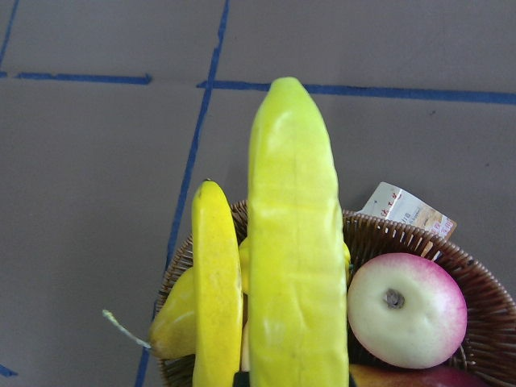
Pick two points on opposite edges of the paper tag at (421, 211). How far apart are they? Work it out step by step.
Actual span ≈ 7.4 cm
Edge pixels: (371, 197), (455, 222)
Apparent span = √((455 - 371)² + (222 - 197)²) = 88 px
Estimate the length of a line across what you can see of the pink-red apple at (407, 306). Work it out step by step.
Actual span ≈ 7.7 cm
Edge pixels: (407, 253), (407, 367)
Apparent span = 367 - 253 = 114 px
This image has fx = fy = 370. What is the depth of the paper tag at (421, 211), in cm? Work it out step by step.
Depth = focal length × actual span / apparent span = 370 × 7.4 / 88 = 31.1 cm
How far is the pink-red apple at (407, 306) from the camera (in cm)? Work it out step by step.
Depth = focal length × actual span / apparent span = 370 × 7.7 / 114 = 25.0 cm
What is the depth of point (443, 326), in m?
0.243
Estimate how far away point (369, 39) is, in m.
0.379
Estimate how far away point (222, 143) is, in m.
0.421
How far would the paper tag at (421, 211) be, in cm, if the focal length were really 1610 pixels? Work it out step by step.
Depth = focal length × actual span / apparent span = 1610 × 7.4 / 88 = 135.4 cm
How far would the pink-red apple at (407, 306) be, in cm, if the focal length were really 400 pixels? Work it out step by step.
Depth = focal length × actual span / apparent span = 400 × 7.7 / 114 = 27.0 cm
